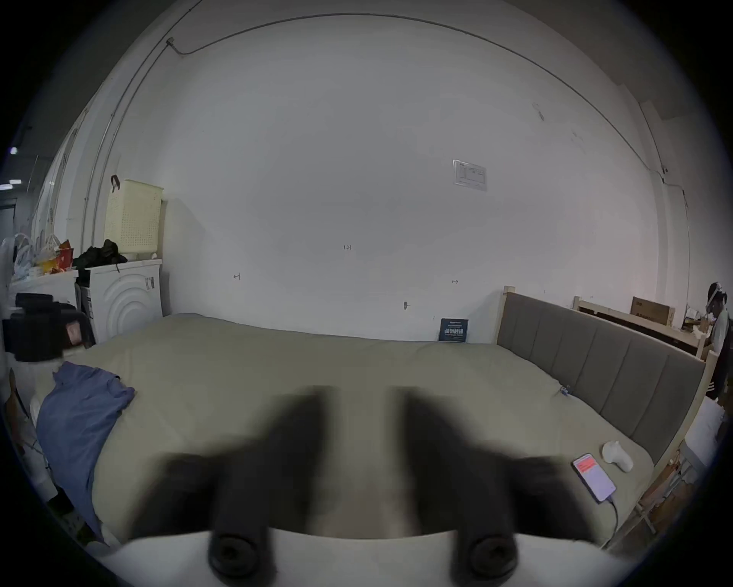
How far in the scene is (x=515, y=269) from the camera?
1144 millimetres

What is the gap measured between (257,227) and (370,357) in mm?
909

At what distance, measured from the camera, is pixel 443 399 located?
0.598m

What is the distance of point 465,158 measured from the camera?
1031 millimetres

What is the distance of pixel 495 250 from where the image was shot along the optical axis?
3.685 ft

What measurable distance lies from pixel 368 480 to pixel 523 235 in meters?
1.467

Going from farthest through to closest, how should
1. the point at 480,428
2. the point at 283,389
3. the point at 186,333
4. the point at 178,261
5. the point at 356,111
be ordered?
the point at 178,261
the point at 356,111
the point at 186,333
the point at 283,389
the point at 480,428

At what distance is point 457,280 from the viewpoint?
1147 millimetres

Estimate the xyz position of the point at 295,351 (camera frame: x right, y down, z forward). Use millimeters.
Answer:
(-302, 241, 868)

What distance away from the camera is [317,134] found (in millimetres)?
991

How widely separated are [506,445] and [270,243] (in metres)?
1.292

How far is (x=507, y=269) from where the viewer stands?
1.141 m

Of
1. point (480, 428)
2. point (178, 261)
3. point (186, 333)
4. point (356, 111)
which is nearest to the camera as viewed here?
point (480, 428)

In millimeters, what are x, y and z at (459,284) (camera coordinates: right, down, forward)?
(520, -51, 1151)

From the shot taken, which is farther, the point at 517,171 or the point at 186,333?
the point at 517,171

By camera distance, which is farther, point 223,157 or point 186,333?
point 223,157

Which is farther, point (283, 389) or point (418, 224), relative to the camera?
point (418, 224)

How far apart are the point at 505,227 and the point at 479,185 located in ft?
0.974

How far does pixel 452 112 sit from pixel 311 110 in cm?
86.4

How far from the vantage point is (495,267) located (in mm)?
1138

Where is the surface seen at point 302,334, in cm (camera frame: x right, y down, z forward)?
(-33.0, 20.9, 107.9)

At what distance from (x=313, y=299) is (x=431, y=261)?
0.664 meters

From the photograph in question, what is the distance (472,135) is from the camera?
3.283ft
